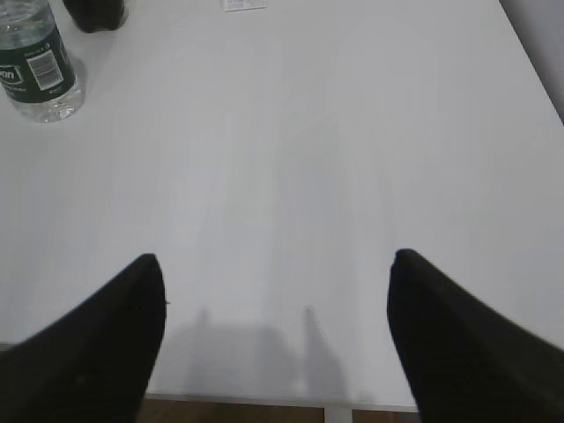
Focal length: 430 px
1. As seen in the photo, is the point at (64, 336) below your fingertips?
yes
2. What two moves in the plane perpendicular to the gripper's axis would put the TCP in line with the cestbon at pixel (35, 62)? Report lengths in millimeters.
174 left / 30 up
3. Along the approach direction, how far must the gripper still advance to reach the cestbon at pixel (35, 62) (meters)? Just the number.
0.236
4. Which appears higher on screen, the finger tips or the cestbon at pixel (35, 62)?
the cestbon at pixel (35, 62)
